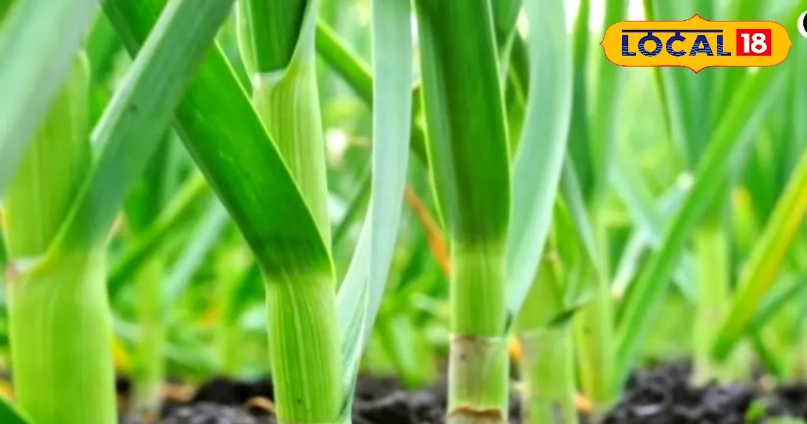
the plant stem at (597, 327) - width (centimetres) = 2.1
camera-to-blade-shaped leaf at (362, 78) distance (centimetres) = 54.9
distance camera to the green leaf at (692, 209) (centimetres) = 61.3
